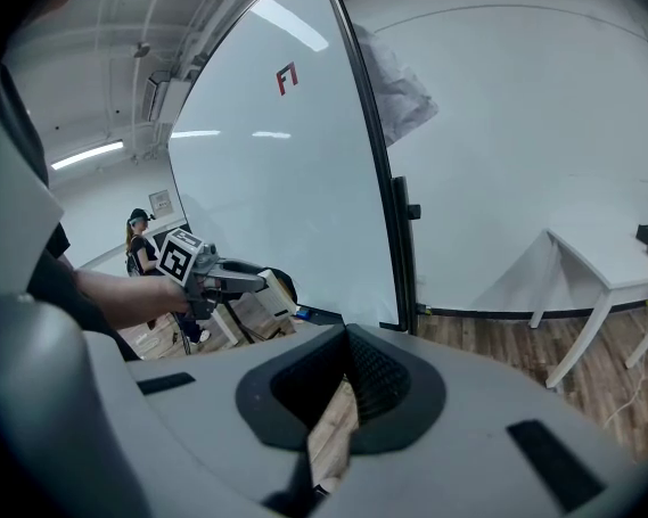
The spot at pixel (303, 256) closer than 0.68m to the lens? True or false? true
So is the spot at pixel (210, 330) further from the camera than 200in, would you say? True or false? false
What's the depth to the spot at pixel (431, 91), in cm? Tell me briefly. From where the picture was taken, the spot at pixel (431, 91) is about 59.7cm away.
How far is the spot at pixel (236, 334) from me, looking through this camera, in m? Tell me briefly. The spot at pixel (236, 334) appears at a camera distance of 1.765m.
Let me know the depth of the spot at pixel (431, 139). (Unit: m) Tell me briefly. The spot at pixel (431, 139) sits 0.741m from the camera.
